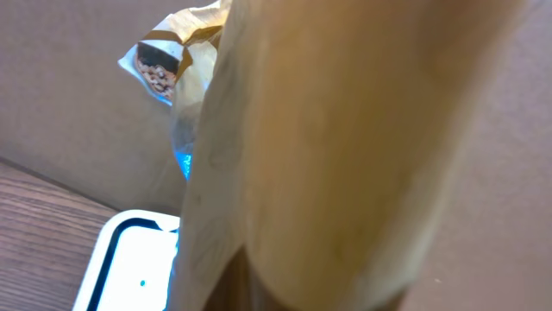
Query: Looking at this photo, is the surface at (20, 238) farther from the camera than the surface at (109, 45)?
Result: yes
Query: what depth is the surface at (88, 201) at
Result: It's about 29.1 cm away.
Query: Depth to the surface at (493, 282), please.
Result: Somewhere near 31.7 cm.
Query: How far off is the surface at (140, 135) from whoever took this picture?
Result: Close to 23.9 cm.
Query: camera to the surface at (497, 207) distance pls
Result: 24.4 cm.
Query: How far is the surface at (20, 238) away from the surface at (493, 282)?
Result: Looks like 48.4 cm.
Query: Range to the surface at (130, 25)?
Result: Depth: 18.1 cm.
